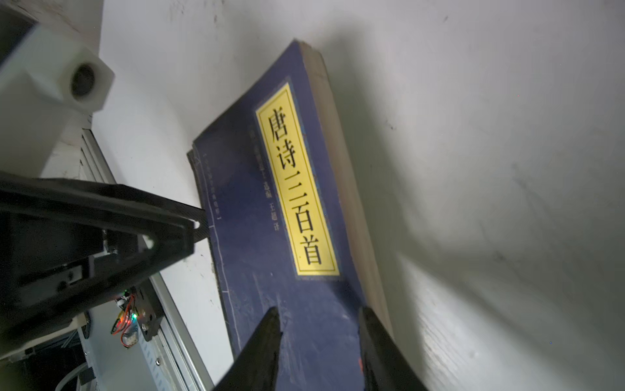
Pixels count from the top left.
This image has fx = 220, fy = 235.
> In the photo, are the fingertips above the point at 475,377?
Yes.
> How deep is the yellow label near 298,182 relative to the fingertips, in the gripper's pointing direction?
That'd be 4.6 centimeters.
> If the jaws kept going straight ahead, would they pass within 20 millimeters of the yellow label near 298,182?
No
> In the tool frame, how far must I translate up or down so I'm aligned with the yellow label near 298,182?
You'd move 4.0 centimeters up.
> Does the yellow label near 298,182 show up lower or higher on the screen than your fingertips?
In the photo, the yellow label near 298,182 appears higher than the fingertips.
